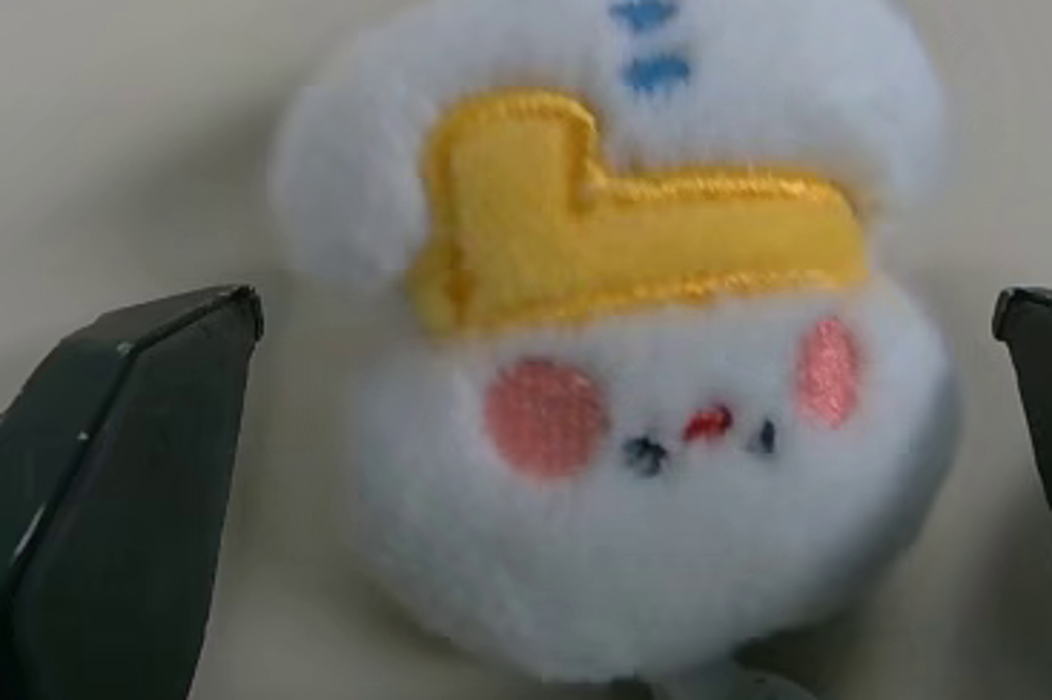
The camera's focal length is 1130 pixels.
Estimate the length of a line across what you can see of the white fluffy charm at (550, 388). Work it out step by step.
True size: about 4.8 cm
Edges: (352, 440), (910, 296)
Apparent size = sqrt((910 - 352)^2 + (440 - 296)^2) = 576 px
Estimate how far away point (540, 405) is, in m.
0.09
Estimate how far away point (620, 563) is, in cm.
8.3
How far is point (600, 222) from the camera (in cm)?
8.6
